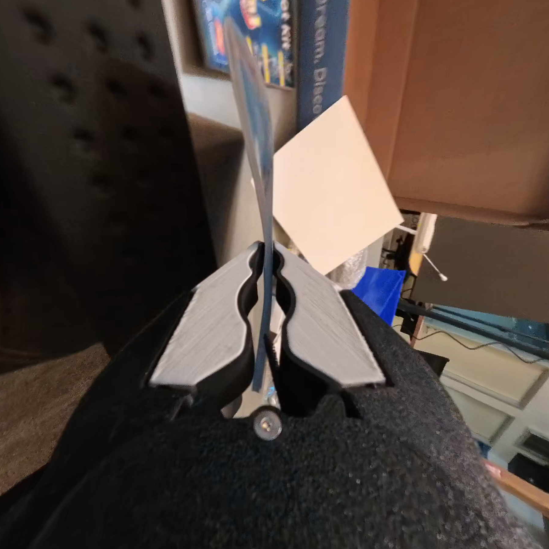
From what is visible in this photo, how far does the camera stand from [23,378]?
74.9cm

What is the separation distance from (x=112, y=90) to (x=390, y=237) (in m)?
4.545

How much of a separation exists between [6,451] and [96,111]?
1.181 m

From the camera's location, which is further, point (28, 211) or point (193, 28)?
point (193, 28)

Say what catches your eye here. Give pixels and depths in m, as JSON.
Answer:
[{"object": "thin printed booklet", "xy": [256, 129], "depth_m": 0.140}, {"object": "cream card", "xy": [329, 192], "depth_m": 0.289}]

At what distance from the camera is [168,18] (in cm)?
15.1

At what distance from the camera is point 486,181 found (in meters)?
0.368

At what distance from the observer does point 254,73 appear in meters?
0.159

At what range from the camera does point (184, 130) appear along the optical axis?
161 millimetres

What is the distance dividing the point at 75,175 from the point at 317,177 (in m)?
0.226

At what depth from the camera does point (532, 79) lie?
29.3 centimetres

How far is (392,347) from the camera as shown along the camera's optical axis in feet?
0.242

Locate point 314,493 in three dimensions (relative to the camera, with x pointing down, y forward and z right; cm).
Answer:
(3.8, 4.3, 0.7)

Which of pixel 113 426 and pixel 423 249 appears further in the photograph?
pixel 423 249

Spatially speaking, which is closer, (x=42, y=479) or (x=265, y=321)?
(x=42, y=479)

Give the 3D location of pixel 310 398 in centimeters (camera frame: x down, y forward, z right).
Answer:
(3.5, 7.1, 1.1)

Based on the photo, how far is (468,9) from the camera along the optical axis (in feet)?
0.973

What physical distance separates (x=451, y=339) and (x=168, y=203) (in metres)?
5.237
